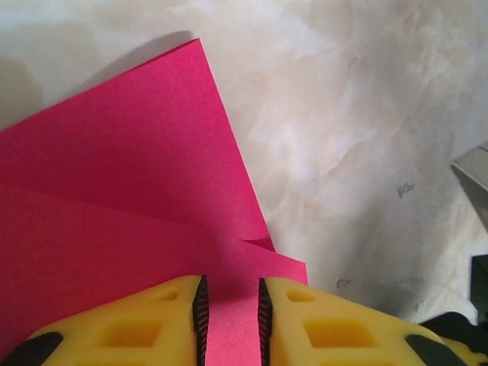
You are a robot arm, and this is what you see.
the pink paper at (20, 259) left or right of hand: Left.
